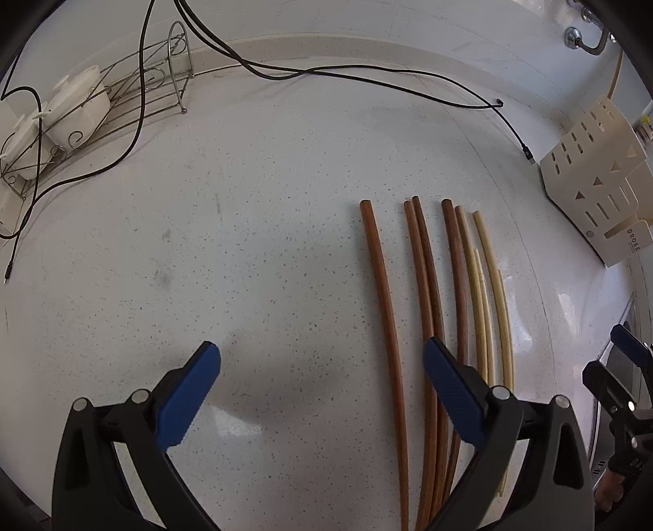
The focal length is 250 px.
1. camera to pixel (243, 239) distance pls
No need to be exact. Spell it out.
fifteen centimetres
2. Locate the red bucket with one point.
not in this picture
3. dist pixel (191, 219) to pixel (285, 409)? No need to be exact. Spell it out.
fourteen centimetres
4. Point to a white speckled counter.
(265, 244)
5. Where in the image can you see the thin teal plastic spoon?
not in view
